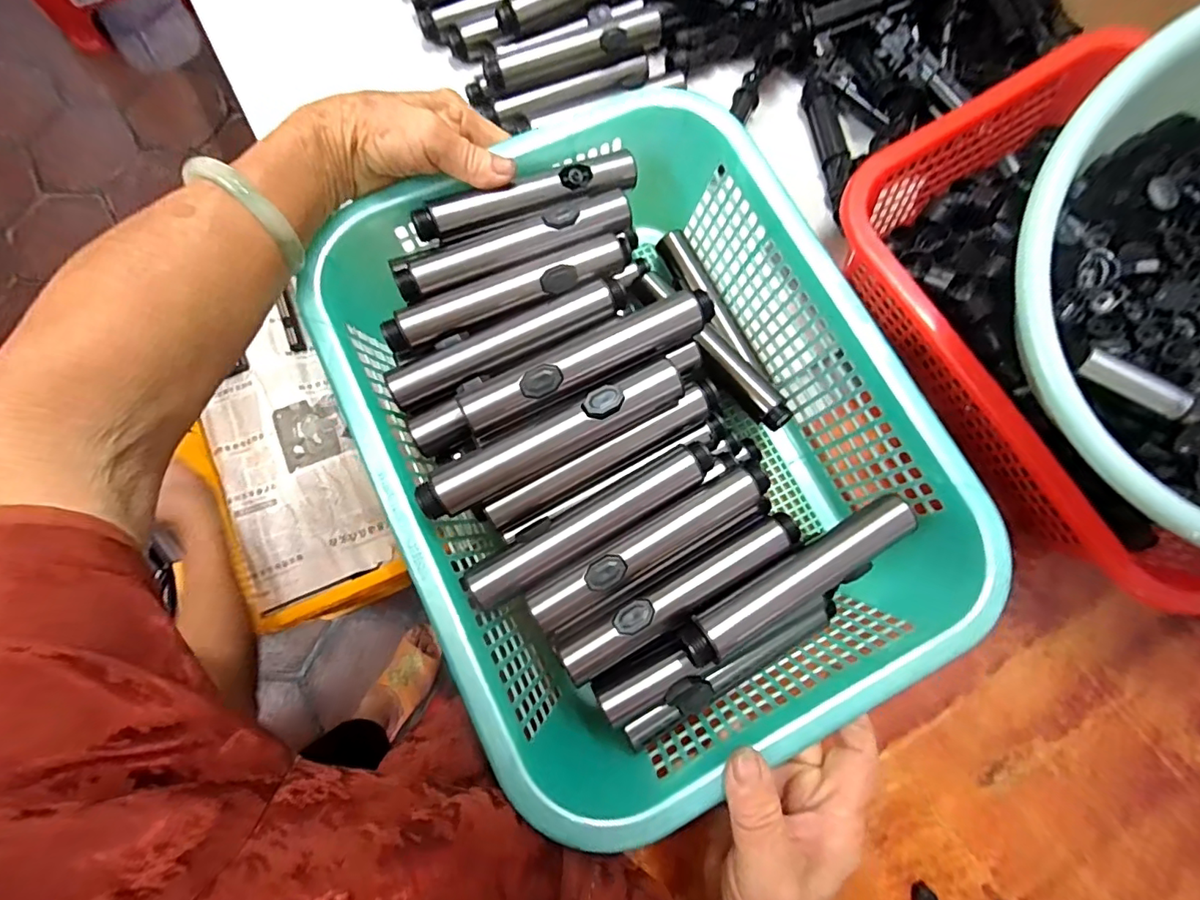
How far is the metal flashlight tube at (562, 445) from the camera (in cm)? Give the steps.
Edges: (419, 507), (680, 374)
Physical size ≈ 15.6 cm
Size in the image = sqrt((680 - 419)^2 + (507 - 374)^2) = 293 px
Focal length ≈ 510 px
Distance = focal length * physical size / size in the image = 510 * 15.6 / 293 = 27.2 cm
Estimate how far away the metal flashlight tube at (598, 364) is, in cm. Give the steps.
Edges: (466, 418), (711, 302)
Physical size ≈ 14.9 cm
Size in the image = sqrt((711 - 466)^2 + (418 - 302)^2) = 271 px
Distance = focal length * physical size / size in the image = 510 * 14.9 / 271 = 28.0 cm
